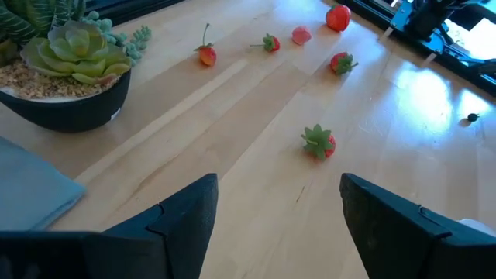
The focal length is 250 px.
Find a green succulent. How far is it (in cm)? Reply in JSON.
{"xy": [76, 54], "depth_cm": 18.8}
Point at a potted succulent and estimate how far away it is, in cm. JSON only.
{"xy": [64, 85], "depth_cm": 18.7}
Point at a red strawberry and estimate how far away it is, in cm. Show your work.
Location: (342, 60)
Opposite edges: (335, 54), (349, 71)
Apparent size = √((349 − 335)² + (71 − 54)²) = 22 px
Real size ≈ 3.5 cm
Depth = focal length × real size / apparent size = 250 × 3.5 / 22 = 39.8 cm
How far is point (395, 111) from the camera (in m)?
0.406
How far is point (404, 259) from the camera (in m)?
0.063
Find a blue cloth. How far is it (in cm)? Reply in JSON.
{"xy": [39, 193], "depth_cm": 18.3}
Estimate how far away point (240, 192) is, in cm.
24.7
